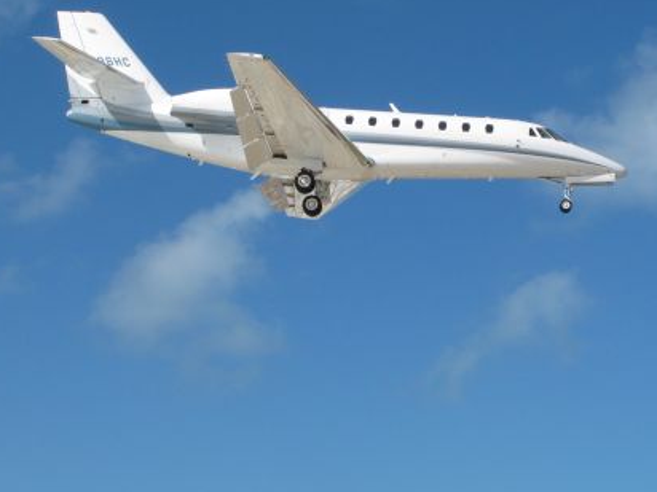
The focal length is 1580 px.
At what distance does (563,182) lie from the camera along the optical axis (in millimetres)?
68010

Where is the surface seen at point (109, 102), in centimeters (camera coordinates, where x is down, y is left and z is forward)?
(-611, 934, 6701)

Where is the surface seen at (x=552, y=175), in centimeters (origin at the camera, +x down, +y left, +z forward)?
(-302, -965, 6775)

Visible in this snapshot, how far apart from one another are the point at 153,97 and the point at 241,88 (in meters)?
6.26

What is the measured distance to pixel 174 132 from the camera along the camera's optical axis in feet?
218

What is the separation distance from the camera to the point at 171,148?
66690 millimetres

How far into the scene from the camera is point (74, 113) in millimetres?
67352

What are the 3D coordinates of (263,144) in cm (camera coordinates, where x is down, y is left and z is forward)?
(-418, 265, 6448)

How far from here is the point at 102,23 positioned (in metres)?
72.1

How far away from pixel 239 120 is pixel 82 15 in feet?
41.9

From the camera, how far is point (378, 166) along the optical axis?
6585 cm

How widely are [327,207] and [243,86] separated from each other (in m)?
8.22

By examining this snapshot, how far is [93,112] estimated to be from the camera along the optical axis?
6722cm

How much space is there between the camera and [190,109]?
6619cm

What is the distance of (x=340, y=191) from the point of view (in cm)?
6840

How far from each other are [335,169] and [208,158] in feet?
17.9

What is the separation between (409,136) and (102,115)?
43.0ft

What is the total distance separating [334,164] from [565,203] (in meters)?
10.3
